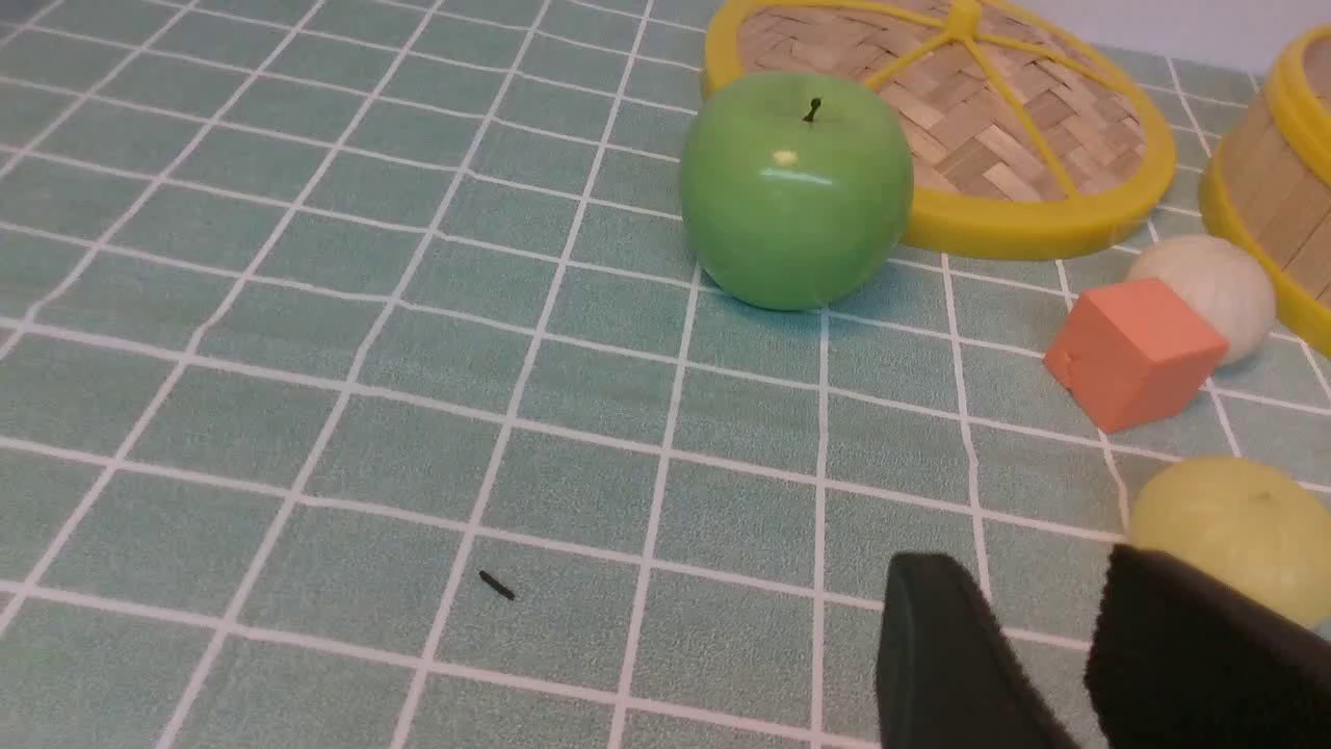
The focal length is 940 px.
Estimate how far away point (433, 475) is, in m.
0.26
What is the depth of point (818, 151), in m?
0.28
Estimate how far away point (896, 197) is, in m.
0.30
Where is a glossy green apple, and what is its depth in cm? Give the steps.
Pixel: (797, 178)
Edges: (796, 72), (796, 309)
Size in the image = 309 - 72 = 237 px
Actual size ~ 7.7 cm
Depth = focal length * actual size / size in the image = 940 * 7.7 / 237 = 30.5 cm
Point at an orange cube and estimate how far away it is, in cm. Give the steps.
Pixel: (1134, 355)
Edges: (1076, 304), (1186, 405)
Size in the image = sqrt((1186 - 1076)**2 + (405 - 304)**2) = 149 px
Actual size ~ 4.8 cm
Depth = focal length * actual size / size in the image = 940 * 4.8 / 149 = 30.3 cm
